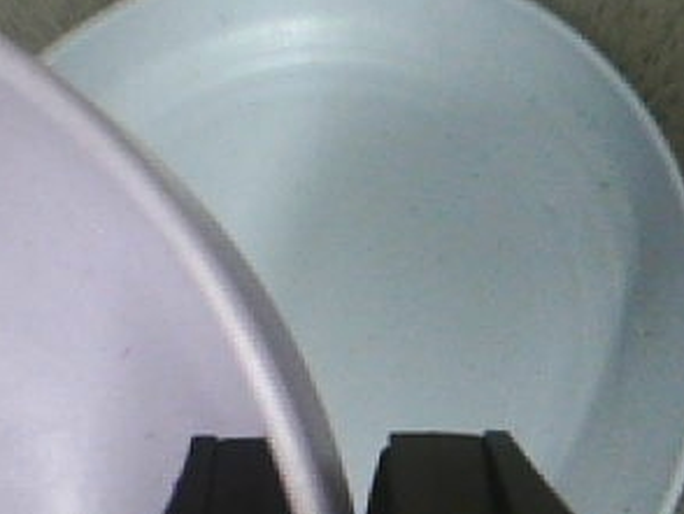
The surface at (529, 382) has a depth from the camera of 12 inches.
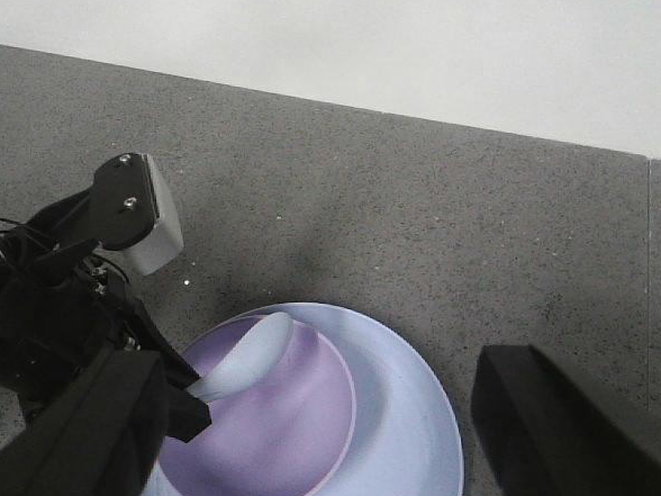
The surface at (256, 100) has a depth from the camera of 26 inches.
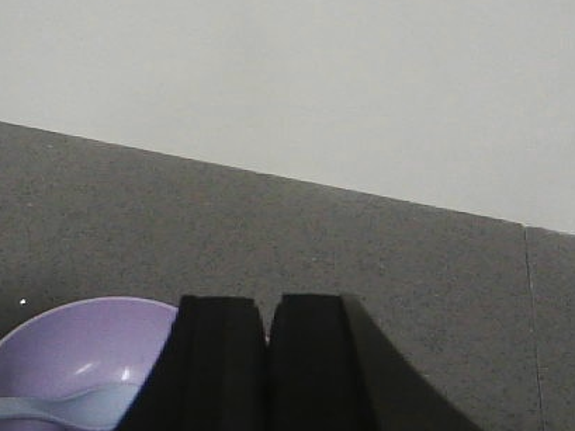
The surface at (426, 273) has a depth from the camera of 24 inches.
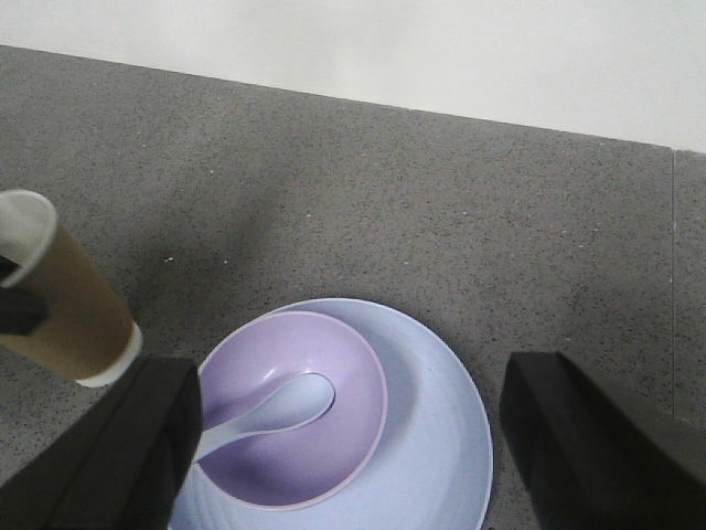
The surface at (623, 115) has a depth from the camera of 22 inches.
